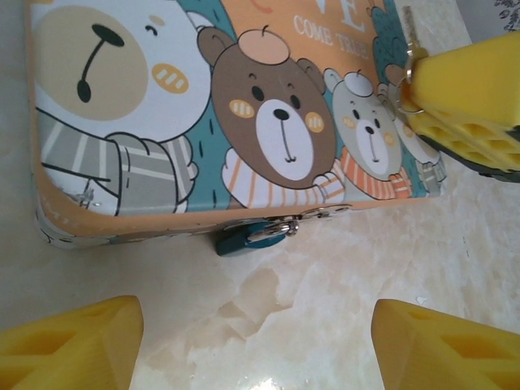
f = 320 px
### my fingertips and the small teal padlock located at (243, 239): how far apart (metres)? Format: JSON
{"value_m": 0.041}

